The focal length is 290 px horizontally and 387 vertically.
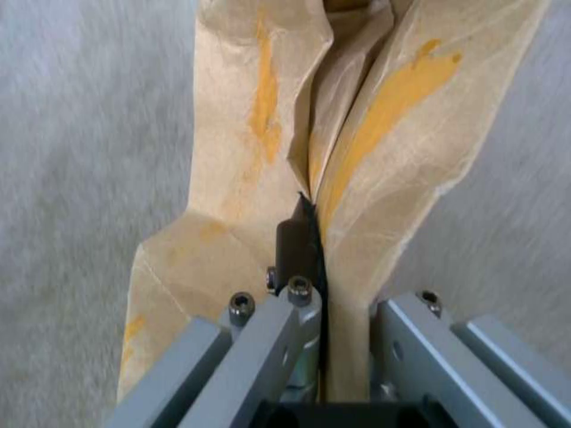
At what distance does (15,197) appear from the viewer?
363 millimetres

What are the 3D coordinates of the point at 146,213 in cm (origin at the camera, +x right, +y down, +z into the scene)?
(-14.1, 0.0, 28.7)

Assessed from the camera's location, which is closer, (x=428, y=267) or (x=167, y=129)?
(x=428, y=267)

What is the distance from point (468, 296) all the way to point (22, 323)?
16.45 inches

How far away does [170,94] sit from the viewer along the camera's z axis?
318 mm

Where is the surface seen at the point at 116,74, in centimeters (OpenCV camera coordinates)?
(-21.4, -13.0, 35.8)

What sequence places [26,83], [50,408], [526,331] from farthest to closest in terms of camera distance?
[26,83] > [50,408] > [526,331]

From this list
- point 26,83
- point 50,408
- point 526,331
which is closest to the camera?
point 526,331

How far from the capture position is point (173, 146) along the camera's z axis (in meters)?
0.299

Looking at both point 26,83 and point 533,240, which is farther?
point 26,83

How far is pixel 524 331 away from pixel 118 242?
335 mm

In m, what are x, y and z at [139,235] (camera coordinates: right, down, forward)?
(-0.146, 0.016, 0.283)

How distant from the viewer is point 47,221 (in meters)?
0.333

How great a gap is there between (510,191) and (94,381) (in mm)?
351

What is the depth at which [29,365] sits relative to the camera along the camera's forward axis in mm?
287

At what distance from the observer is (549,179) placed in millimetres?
186

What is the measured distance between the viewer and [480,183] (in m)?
0.198

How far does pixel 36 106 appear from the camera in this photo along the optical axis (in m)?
0.400

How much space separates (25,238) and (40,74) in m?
0.198

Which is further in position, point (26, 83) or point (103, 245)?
point (26, 83)

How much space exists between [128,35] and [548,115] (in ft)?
1.433

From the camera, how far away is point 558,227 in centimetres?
17.8

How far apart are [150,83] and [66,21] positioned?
0.224m
